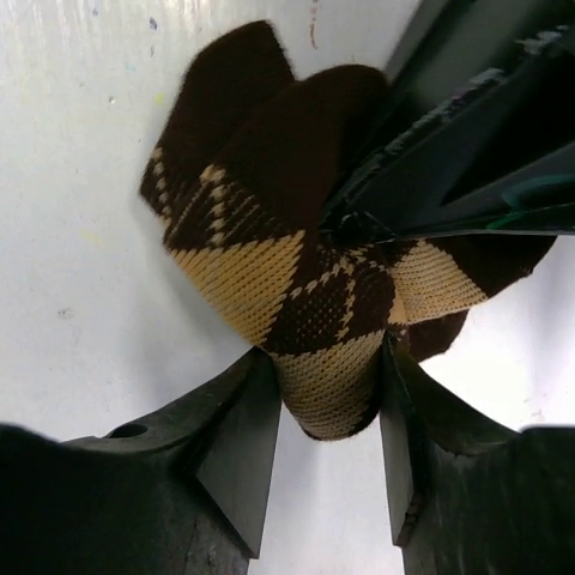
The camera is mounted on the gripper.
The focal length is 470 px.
How should I move, left or right, to get my gripper in line with the fabric at <242, 170>?
Left
